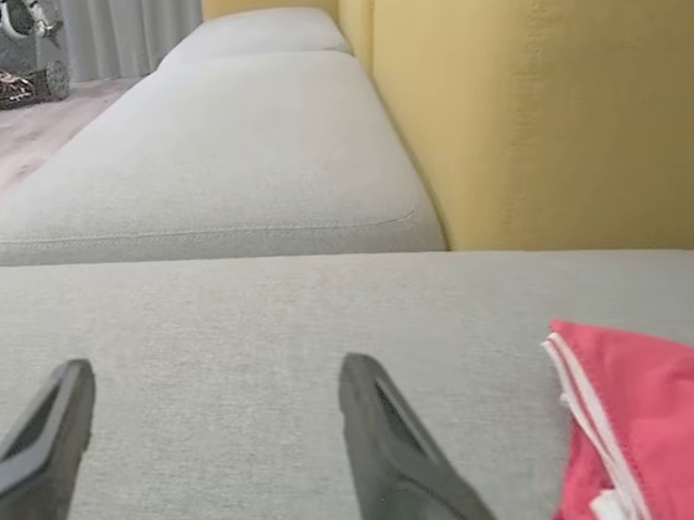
Of the surface at (235, 250) and the surface at (85, 309), the shallower in depth is the surface at (85, 309).
The actual distance between the surface at (278, 498) and the surface at (441, 179) is close to 56.3 cm.
As for the surface at (278, 498) and the surface at (441, 179), the farther away is the surface at (441, 179).
Judging by eye, the surface at (298, 72) is 130.7 cm from the camera.
Measured from the camera, the closer of the surface at (87, 510) and the surface at (79, 309) is the surface at (87, 510).
As the crow flies, the surface at (87, 510) to the surface at (79, 309) is 19.2 cm.
